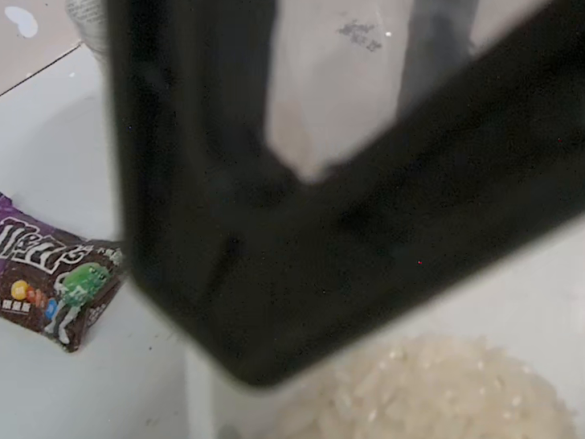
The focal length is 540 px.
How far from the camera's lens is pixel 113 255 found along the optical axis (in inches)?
12.37

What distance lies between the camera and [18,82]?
0.531 meters

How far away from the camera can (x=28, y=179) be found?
0.408 metres

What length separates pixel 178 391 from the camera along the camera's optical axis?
27.9cm

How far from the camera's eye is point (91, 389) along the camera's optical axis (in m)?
0.294

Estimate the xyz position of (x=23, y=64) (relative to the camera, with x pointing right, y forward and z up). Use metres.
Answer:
(-0.227, 0.531, 0.131)

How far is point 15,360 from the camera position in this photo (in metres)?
0.318

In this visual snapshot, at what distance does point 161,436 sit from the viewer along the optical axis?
268mm

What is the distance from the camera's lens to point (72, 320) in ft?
0.978

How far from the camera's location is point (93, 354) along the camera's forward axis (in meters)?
0.305
